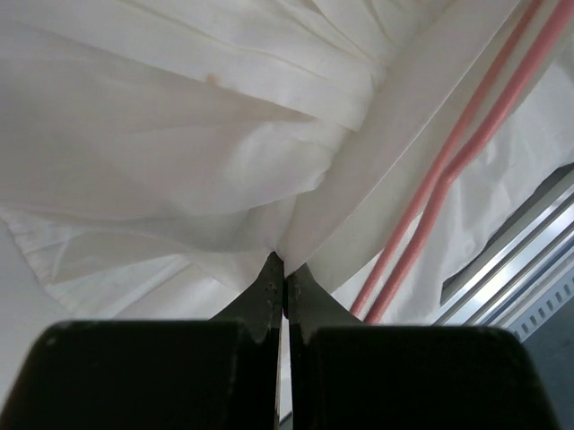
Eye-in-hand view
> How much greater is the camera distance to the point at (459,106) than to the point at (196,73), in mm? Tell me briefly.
Approximately 40 mm.
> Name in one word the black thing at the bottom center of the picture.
Gripper
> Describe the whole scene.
Crumpled white fabric fills most of the view, with two pink cord-like strips running across it at the right. The dark jaws of a gripper meet at the bottom center, right against the folds. A shiny metallic edge and a grey-blue area are visible at the lower right.
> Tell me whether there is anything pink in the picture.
Yes, there is.
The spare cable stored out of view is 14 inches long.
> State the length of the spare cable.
The spare cable is 14 inches long.
